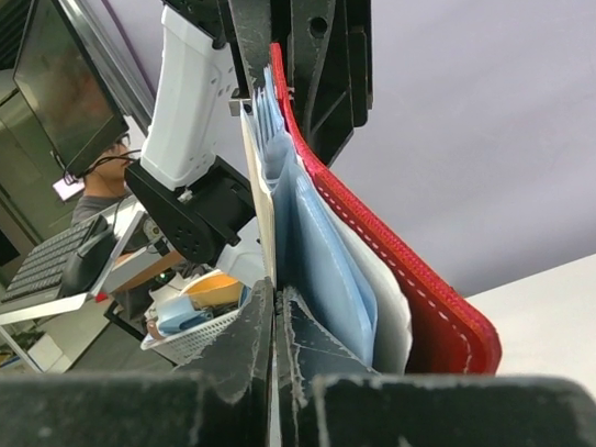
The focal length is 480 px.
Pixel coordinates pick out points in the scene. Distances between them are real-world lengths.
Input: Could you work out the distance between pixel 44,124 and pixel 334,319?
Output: 0.86 m
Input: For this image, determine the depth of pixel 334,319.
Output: 0.11 m
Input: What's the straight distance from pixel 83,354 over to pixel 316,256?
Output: 4.76 m
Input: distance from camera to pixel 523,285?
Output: 0.70 m
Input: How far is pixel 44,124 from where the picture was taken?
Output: 0.81 m
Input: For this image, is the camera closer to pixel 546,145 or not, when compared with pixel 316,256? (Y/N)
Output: N
